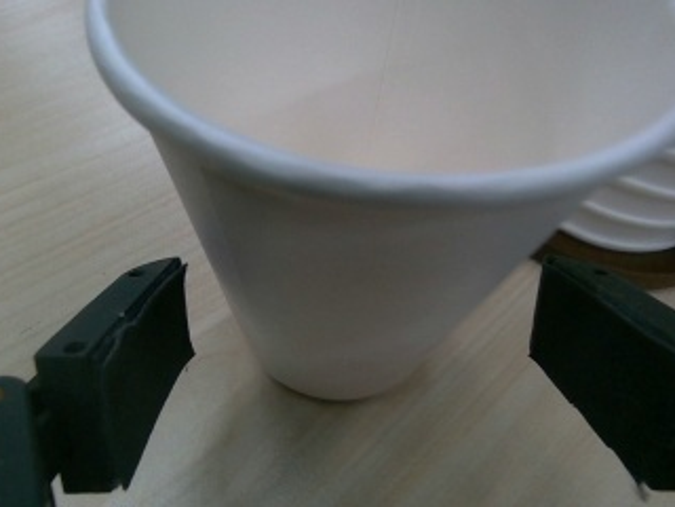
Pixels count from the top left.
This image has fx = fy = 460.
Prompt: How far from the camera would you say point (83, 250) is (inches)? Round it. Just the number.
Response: 6

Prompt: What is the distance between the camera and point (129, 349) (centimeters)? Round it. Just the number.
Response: 7

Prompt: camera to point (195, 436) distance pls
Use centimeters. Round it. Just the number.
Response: 13

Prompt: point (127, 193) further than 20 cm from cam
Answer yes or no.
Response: no

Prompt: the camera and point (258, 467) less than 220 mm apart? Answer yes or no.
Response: yes

